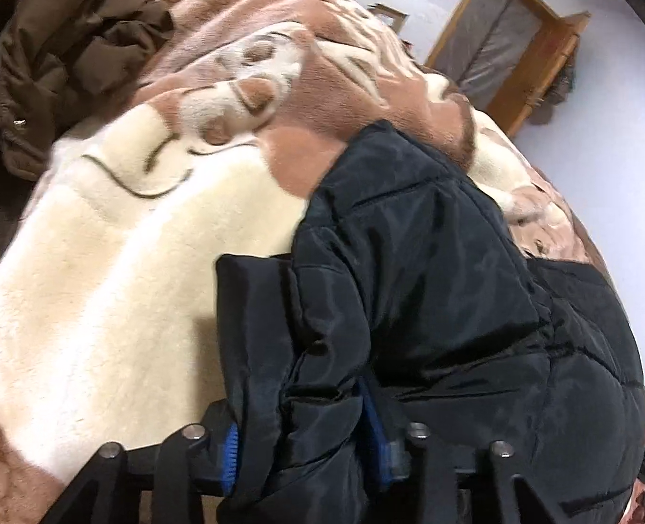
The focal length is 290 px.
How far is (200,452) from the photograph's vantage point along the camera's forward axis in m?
0.063

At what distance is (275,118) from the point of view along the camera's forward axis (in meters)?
0.303

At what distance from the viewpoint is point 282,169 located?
259mm

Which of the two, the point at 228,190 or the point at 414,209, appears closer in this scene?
the point at 414,209

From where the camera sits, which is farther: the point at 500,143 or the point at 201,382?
the point at 500,143

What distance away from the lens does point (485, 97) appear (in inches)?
89.00

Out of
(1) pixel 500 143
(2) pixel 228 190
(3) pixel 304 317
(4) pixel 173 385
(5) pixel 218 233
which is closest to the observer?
(3) pixel 304 317

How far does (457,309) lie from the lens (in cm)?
12.8

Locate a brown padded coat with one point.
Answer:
[21,67]

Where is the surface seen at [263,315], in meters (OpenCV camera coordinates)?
(-0.021, 0.019, 0.102)

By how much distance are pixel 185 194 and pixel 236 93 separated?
0.131 metres

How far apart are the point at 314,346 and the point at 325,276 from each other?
0.025 metres

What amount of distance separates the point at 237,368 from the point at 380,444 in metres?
0.053

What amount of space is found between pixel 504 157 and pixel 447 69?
8.168ft

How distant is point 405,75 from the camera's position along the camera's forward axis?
1.275ft

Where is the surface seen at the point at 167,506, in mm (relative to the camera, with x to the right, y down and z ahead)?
(-33, 52, 40)

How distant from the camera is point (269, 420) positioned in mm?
80

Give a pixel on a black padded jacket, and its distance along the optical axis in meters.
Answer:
(425, 303), 0.127 meters

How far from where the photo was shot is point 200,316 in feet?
0.495

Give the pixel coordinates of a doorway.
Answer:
[501, 43]
